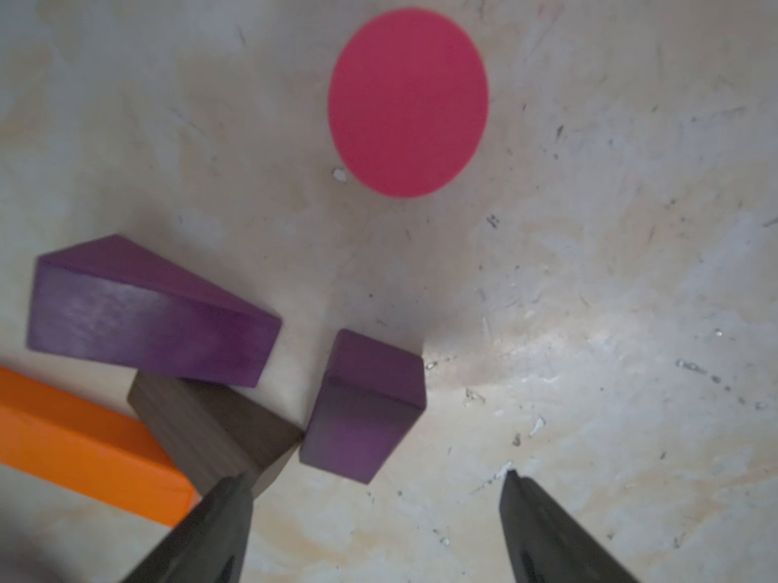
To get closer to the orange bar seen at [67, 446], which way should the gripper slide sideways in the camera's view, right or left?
Left.
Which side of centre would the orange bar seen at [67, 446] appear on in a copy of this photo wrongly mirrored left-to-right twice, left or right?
Left.
